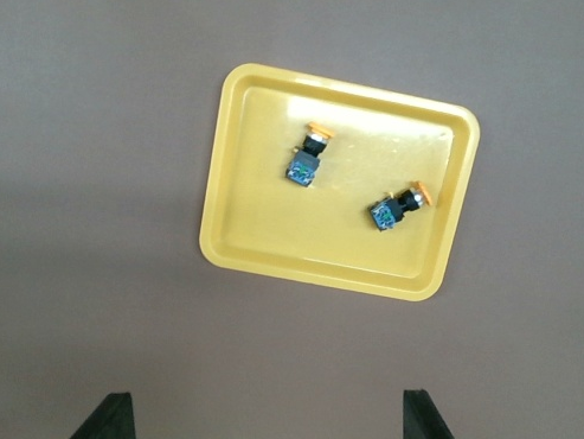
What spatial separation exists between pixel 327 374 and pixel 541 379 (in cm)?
32.4

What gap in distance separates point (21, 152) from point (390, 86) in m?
0.50

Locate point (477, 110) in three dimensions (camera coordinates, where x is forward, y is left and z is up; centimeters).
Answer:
(60.6, -24.7, 14.4)

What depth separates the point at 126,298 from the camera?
2.151 ft

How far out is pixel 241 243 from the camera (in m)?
0.64

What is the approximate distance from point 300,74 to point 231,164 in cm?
14.7

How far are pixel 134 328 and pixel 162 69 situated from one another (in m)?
0.36

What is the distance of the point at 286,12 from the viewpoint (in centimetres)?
58.7

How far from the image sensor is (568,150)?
0.61 metres

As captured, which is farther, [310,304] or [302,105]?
[310,304]

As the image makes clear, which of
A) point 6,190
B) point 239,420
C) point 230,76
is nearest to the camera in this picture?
point 230,76

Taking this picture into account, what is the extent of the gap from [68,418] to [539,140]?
79.3cm

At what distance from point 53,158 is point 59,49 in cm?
14.1

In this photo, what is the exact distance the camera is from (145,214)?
0.63 m

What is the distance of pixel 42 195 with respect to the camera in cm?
63.0

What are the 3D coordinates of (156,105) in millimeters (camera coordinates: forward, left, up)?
(608, 177, 150)

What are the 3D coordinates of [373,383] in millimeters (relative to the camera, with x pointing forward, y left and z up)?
(676, -122, -246)

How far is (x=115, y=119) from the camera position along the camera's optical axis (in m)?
0.61

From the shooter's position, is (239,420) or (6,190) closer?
(6,190)

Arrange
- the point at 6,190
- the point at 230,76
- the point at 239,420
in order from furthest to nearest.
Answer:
the point at 239,420 → the point at 6,190 → the point at 230,76

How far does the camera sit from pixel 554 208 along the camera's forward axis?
0.63 m

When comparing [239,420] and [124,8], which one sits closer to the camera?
[124,8]

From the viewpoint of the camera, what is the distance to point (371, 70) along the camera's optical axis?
0.60 meters
